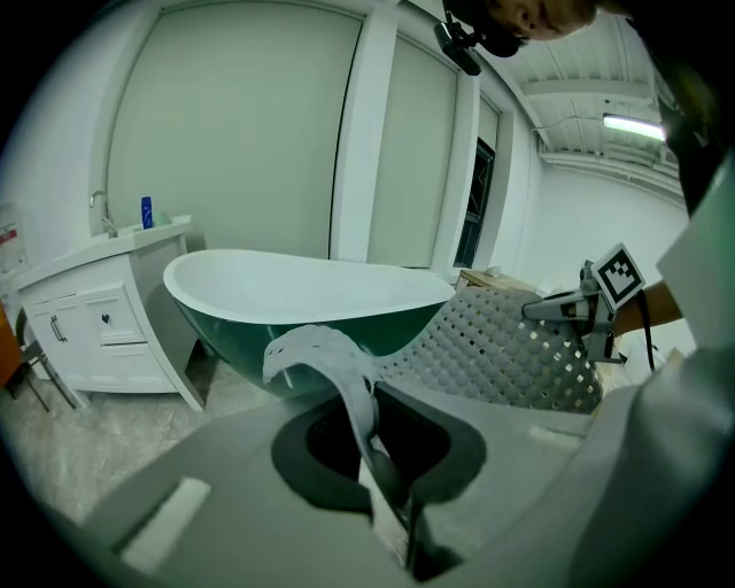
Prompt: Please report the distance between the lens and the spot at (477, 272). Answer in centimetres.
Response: 121.2

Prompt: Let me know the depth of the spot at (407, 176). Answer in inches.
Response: 41.8

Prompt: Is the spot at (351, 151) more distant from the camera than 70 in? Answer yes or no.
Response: no

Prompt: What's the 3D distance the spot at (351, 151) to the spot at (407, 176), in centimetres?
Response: 46.4

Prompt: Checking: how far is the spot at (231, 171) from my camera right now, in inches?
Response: 25.0

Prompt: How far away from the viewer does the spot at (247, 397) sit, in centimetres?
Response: 57.4

